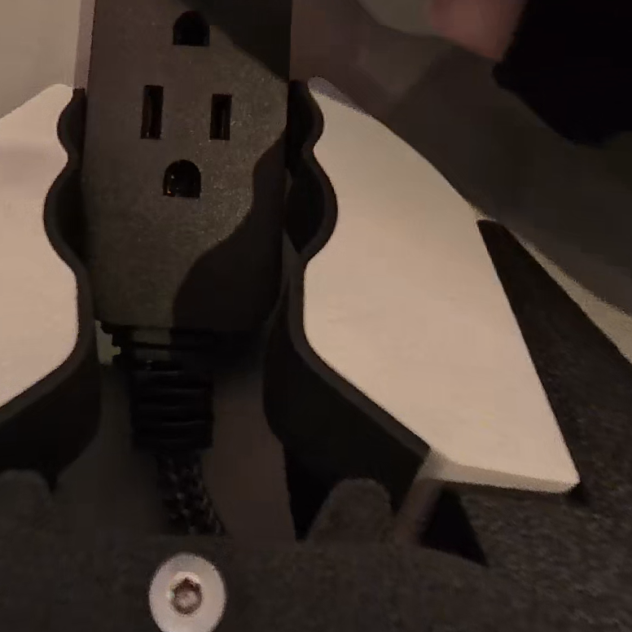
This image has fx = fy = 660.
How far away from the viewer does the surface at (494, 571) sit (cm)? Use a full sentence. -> From the lens, the surface at (494, 571) is about 6.6 cm away.
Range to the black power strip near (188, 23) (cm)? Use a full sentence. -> Looking through the camera, the black power strip near (188, 23) is about 11.2 cm away.
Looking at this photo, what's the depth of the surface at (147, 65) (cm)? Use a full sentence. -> In this image, the depth of the surface at (147, 65) is roughly 10.8 cm.
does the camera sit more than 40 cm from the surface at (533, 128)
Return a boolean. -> false
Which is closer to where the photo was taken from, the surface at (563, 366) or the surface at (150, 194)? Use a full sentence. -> Of the surface at (563, 366) and the surface at (150, 194), the one in front from the camera's view is the surface at (563, 366).
